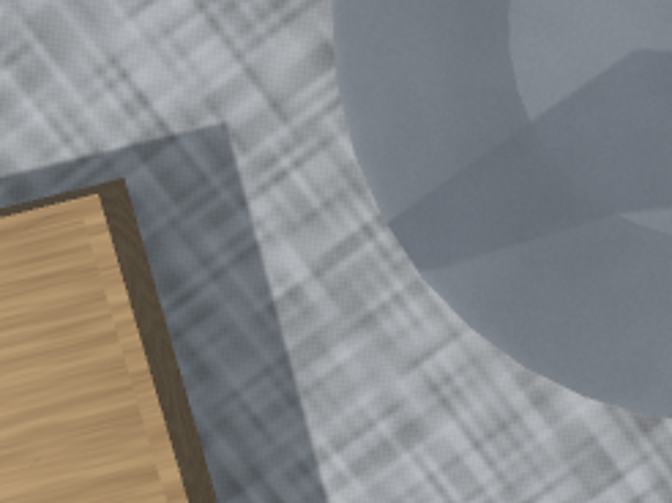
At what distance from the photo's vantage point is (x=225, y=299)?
26.4 centimetres

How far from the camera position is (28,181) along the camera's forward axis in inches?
10.29

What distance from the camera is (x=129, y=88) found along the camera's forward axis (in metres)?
0.26

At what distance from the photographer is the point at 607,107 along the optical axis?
25.3 centimetres
